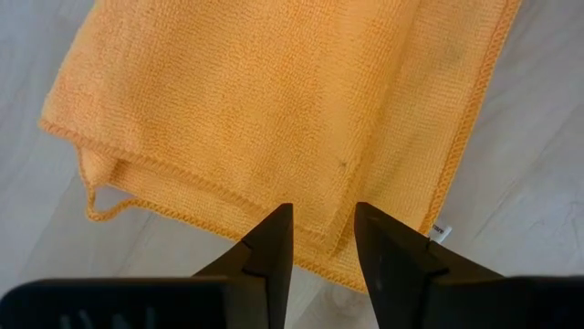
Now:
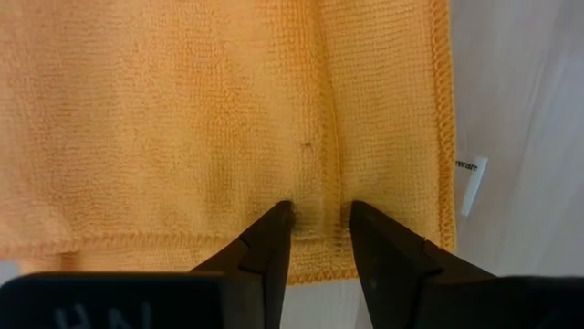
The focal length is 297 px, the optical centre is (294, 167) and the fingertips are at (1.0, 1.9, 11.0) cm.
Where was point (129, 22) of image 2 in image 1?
[257, 19]
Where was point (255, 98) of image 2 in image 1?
[322, 116]
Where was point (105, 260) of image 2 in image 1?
[146, 179]
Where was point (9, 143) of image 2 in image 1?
[133, 66]
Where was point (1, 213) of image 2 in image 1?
[102, 113]
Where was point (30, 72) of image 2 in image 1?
[172, 23]
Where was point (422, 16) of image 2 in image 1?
[457, 116]
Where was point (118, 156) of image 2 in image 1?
[200, 108]
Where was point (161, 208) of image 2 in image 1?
[214, 161]
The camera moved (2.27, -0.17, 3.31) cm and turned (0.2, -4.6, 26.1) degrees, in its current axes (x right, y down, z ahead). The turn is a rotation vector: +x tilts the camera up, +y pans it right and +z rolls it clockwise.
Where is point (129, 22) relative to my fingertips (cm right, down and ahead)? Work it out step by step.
In image 1: (257, 19)
Lens distortion: small
Corrected for the turn = (257, 19) rotated by (-0.2, 4.6, -26.1) degrees = (220, 48)
Shift in x = 220 - 129 = 91 px
Pixels from centre = 220 - 294 = -74 px
Depth = (focal length * move right - pixels from centre * move ahead) / shift = (297 * 2.27 - (-74) * 3.31) / 91 = (674.19 - (-244.94)) / 91 = 919.13 / 91 = 10.1 cm
Right of the camera = (x - centre x) * depth / focal length = (129 - 294) * 10.1 / 297 = -5.6 cm
Down from the camera = (y - centre y) * depth / focal length = (22 - 167) * 10.1 / 297 = -4.9 cm
Offset = (right, down, depth) - fingertips = (-5.6, -4.9, 10.1) - (1.0, 1.9, 11.0) = (-6.6, -6.8, -0.9) cm
Between the fingers? no
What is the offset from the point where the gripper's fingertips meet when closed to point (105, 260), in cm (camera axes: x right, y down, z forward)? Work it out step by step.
In image 1: (146, 179)
Lens distortion: small
Corrected for the turn = (146, 179) rotated by (-0.2, 4.6, -26.1) degrees = (193, 236)
Shift in x = 193 - 105 = 88 px
Pixels from centre = 193 - 294 = -101 px
Depth = (focal length * move right - pixels from centre * move ahead) / shift = (297 * 2.27 - (-101) * 3.31) / 88 = (674.19 - (-334.31)) / 88 = 1008.5 / 88 = 11.5 cm
Right of the camera = (x - centre x) * depth / focal length = (105 - 294) * 11.5 / 297 = -7.3 cm
Down from the camera = (y - centre y) * depth / focal length = (260 - 167) * 11.5 / 297 = 3.6 cm
Offset = (right, down, depth) - fingertips = (-7.3, 3.6, 11.5) - (1.0, 1.9, 11.0) = (-8.3, 1.7, 0.5) cm
Between the fingers? no
